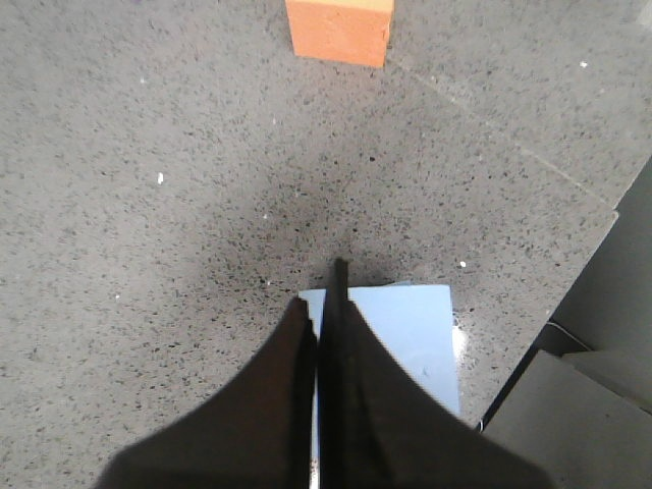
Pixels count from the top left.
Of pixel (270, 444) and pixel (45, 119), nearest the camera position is pixel (270, 444).
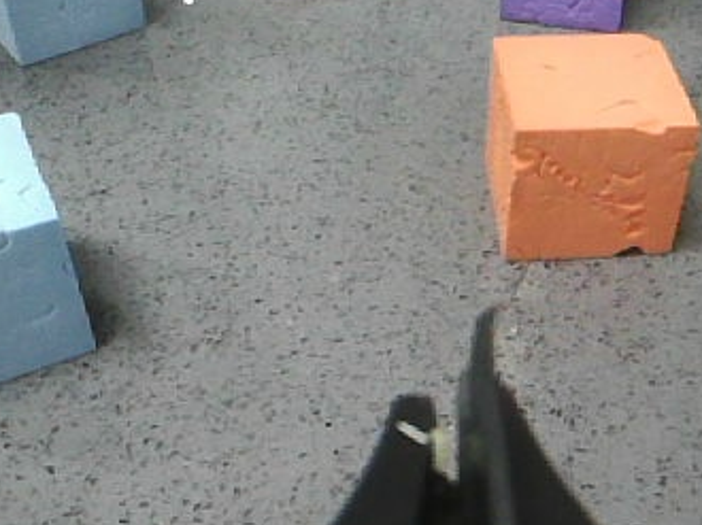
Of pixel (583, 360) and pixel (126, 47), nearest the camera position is pixel (583, 360).
